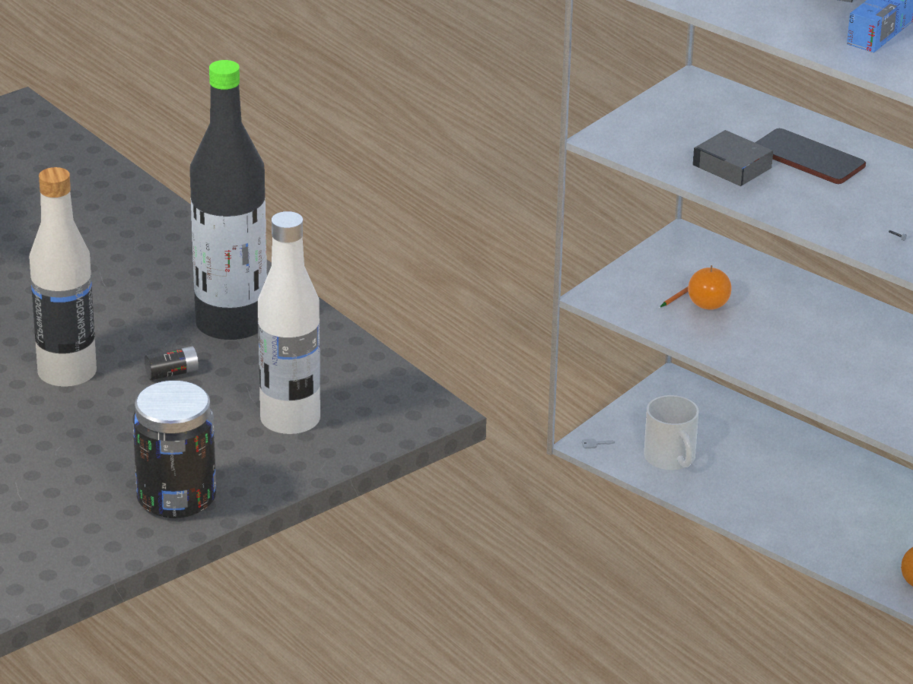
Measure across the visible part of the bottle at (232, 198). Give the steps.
True span ≈ 7.5 cm
Opposite edges: (191, 200), (265, 198)
Span in pixels = √((265 - 191)² + (200 - 198)²) = 74 px
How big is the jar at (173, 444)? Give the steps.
True span ≈ 13.0 cm
Opposite edges: (171, 380), (177, 517)
Span in pixels = √((177 - 171)² + (517 - 380)²) = 137 px
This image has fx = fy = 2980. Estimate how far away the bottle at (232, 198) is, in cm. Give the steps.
Depth = focal length · true span / span in pixels = 2980 · 7.5 / 74 = 302.0 cm
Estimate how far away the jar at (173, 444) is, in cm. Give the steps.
Depth = focal length · true span / span in pixels = 2980 · 13.0 / 137 = 282.8 cm
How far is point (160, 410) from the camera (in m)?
2.791
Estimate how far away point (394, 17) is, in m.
5.684
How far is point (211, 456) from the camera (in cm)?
282.5
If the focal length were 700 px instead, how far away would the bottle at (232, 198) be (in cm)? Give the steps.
Depth = focal length · true span / span in pixels = 700 · 7.5 / 74 = 70.9 cm
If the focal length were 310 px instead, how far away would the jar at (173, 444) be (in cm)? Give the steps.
Depth = focal length · true span / span in pixels = 310 · 13.0 / 137 = 29.4 cm
